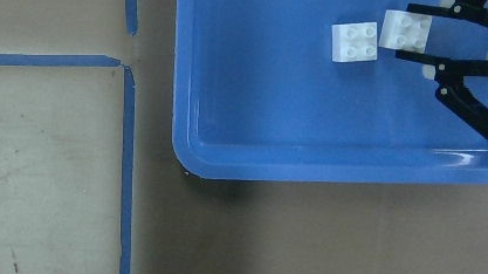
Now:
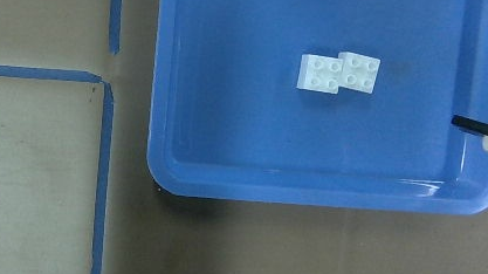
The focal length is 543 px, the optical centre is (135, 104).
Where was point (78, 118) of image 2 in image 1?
[99, 104]
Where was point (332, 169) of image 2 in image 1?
[368, 142]
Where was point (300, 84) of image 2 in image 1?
[335, 57]
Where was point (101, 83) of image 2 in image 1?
[120, 67]
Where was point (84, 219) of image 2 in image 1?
[111, 207]
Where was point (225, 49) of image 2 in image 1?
[248, 23]
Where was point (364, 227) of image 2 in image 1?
[404, 202]
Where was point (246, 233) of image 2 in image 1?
[279, 214]
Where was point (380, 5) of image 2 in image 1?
out of view
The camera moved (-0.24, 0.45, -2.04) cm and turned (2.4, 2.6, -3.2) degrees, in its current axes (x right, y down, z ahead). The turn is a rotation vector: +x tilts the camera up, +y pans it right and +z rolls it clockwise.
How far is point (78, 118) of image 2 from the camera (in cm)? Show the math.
Same point in image 1: (99, 104)
Lens distortion: small
Without the rotation = (99, 104) rotated by (-2.4, -2.6, 3.2) degrees = (74, 124)
Shift in y = 124 − 118 = 6 px, too small to triangulate
Depth by eye ≈ 50.9 cm
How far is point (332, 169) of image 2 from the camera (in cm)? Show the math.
Same point in image 1: (368, 142)
Lens distortion: small
Without the rotation = (368, 142) rotated by (-2.4, -2.6, 3.2) degrees = (337, 176)
Shift in y = 176 − 169 = 7 px, too small to triangulate
Depth by eye ≈ 52.3 cm
